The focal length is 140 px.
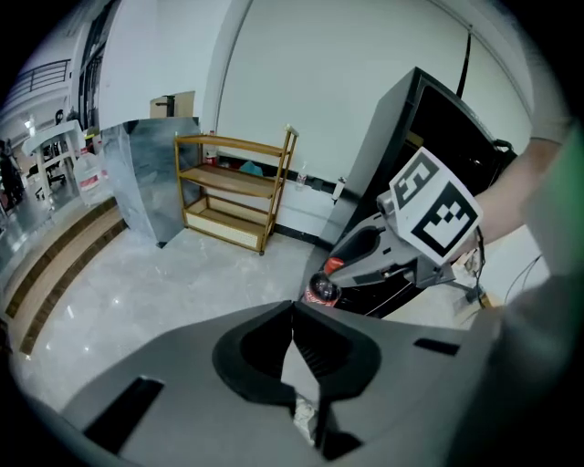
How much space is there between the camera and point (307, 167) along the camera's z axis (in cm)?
101.5

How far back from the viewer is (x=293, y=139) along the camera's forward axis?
2.450 ft

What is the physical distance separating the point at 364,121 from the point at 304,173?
0.59 metres

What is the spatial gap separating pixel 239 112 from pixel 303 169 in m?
0.67

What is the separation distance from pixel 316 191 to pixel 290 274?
27.71 inches

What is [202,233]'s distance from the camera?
0.99 meters

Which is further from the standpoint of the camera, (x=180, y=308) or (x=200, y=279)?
(x=200, y=279)

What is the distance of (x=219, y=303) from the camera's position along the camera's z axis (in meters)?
0.66

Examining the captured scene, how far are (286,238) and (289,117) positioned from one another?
0.95 metres

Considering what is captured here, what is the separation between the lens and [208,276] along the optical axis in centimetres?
75.2

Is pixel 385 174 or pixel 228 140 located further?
pixel 228 140

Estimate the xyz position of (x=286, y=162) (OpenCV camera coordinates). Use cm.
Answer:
(-2.8, -46.5, 84.9)

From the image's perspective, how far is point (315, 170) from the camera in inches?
40.18

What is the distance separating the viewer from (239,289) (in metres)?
0.75

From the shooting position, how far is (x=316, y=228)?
1118 mm

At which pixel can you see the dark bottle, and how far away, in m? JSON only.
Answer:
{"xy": [321, 292], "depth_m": 0.195}

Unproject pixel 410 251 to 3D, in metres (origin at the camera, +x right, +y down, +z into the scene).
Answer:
(0.116, 0.017, 0.110)

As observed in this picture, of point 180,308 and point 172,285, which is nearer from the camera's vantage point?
point 180,308
